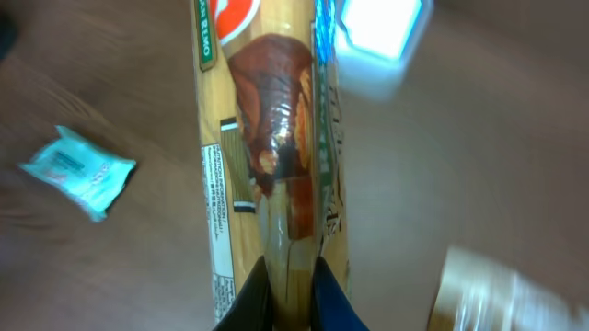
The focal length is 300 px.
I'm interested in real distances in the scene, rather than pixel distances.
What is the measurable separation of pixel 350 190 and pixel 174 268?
0.243 m

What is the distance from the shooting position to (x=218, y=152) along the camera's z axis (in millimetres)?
103

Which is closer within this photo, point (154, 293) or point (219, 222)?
point (219, 222)

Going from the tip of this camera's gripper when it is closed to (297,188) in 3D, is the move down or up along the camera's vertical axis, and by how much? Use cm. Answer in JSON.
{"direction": "up", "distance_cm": 3.0}

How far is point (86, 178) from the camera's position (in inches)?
15.14

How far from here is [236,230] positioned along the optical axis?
100mm

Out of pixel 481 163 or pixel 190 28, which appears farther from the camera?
pixel 190 28

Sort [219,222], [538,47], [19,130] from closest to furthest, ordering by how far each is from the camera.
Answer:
[219,222]
[538,47]
[19,130]

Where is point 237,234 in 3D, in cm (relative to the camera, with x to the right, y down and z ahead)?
(-1.8, 2.4, 10.0)

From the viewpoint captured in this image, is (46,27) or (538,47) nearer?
(538,47)

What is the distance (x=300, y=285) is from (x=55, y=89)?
1.776ft

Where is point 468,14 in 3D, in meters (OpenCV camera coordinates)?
(0.245, -0.208, 0.409)

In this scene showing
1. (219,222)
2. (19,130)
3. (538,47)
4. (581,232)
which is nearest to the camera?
(219,222)

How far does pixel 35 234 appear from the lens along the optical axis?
1.315 ft

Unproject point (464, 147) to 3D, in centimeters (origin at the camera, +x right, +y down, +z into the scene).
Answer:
(22.0, -2.1, 37.9)

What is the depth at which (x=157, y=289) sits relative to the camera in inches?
14.67

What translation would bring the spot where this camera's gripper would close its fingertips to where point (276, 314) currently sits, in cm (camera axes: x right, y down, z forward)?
(-0.3, 0.1, -2.4)

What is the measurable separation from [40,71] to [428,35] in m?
0.581

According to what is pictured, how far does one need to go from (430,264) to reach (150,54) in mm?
481

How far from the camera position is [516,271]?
0.343 metres

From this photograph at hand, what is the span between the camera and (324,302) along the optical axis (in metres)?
0.065

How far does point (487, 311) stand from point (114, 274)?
1.481 ft

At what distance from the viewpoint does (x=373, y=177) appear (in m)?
0.381

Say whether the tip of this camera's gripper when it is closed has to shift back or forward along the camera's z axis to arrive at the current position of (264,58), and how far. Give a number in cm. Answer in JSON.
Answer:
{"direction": "back", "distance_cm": 3.3}

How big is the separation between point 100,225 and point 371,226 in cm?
35.4

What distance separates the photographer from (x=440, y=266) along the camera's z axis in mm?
352

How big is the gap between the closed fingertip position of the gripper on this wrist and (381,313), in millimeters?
306
